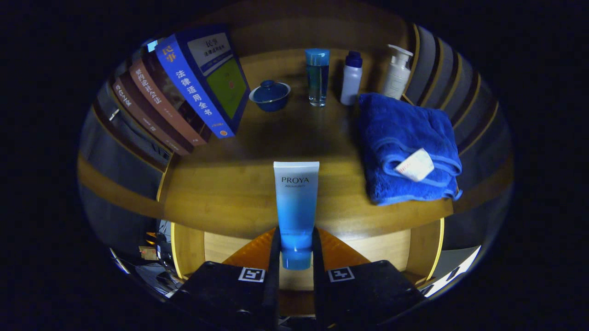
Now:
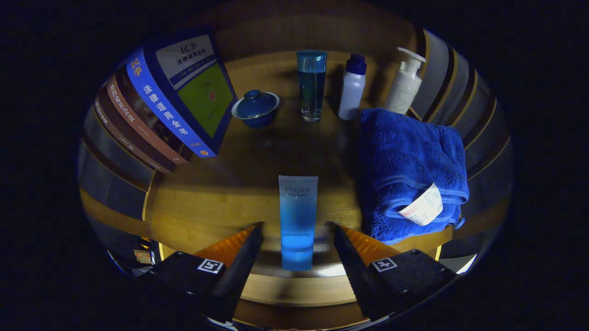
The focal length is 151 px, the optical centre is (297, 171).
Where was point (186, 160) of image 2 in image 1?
[205, 141]
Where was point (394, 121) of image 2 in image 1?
[385, 101]
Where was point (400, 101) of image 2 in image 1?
[392, 89]
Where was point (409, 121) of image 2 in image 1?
[399, 102]
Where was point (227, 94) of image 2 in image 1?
[242, 84]
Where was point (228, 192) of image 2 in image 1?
[247, 165]
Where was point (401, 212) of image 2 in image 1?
[397, 169]
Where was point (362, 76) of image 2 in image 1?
[359, 69]
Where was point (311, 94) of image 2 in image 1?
[317, 83]
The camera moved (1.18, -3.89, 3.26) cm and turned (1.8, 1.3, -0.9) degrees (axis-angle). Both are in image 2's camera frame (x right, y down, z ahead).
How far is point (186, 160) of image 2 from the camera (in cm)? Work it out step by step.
In image 1: (205, 141)
Lens distortion: too large to triangulate
Depth by eye ~ 21.1 cm
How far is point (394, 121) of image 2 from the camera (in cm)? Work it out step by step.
In image 1: (385, 101)
Lens distortion: too large to triangulate
Depth by eye ~ 12.8 cm
